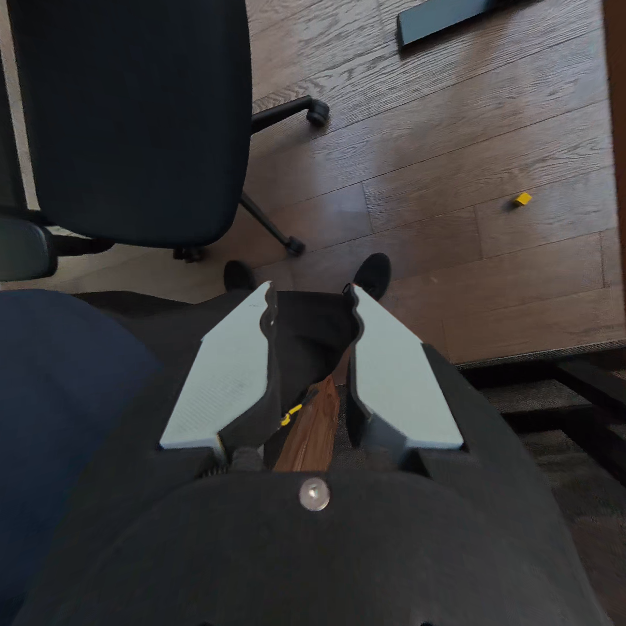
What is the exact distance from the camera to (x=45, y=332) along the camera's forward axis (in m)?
0.168

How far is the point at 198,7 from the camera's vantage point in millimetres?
395

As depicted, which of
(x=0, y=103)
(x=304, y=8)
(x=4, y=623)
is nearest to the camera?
(x=4, y=623)

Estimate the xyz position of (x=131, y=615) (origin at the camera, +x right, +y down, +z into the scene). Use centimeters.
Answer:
(-2.5, 4.2, 3.7)

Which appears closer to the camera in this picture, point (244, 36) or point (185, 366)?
point (185, 366)

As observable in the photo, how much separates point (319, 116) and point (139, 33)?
1.561ft

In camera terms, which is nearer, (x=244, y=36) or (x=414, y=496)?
(x=414, y=496)

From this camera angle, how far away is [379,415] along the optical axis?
6.8 centimetres

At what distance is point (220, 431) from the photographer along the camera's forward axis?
6.4 centimetres

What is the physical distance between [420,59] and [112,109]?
0.797 meters

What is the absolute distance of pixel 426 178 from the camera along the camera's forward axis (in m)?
0.800

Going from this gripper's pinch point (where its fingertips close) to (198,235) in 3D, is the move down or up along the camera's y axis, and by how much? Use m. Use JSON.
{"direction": "up", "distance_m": 0.126}

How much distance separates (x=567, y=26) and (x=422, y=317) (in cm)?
82.7

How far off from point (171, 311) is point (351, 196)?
74.7 centimetres

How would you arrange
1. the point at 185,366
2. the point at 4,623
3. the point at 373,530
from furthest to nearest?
the point at 4,623
the point at 185,366
the point at 373,530

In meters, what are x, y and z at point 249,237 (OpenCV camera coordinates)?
(-0.225, -0.270, 0.938)

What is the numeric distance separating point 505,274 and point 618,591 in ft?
4.304

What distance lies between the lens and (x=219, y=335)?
0.096 m

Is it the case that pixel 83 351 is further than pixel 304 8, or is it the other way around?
pixel 304 8

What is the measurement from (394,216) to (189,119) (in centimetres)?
61.4

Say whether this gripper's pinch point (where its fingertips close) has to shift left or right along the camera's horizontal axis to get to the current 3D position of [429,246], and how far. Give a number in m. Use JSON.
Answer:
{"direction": "right", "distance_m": 0.373}

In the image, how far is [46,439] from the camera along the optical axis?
0.134 m

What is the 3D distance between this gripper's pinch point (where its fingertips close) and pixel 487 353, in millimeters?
941

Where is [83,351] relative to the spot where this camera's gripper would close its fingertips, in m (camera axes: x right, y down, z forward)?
(-0.150, 0.040, 0.019)

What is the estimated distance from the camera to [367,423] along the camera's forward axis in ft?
0.229

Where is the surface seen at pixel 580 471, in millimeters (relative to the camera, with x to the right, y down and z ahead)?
(927, 552, 912)

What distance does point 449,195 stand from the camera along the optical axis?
0.799 meters
